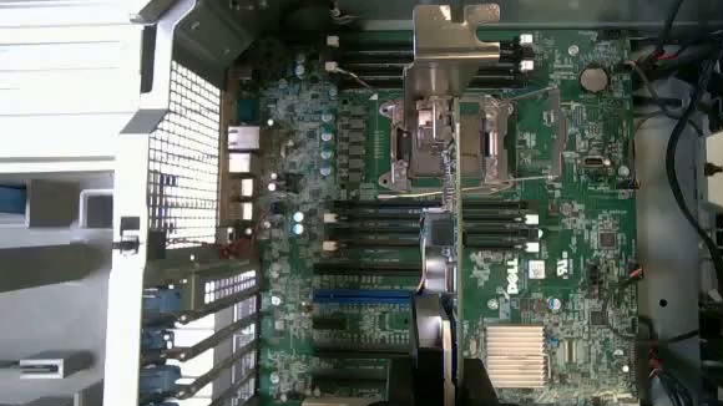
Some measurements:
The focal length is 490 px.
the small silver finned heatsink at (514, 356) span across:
4.2 cm
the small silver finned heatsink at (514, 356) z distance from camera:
35.6 cm
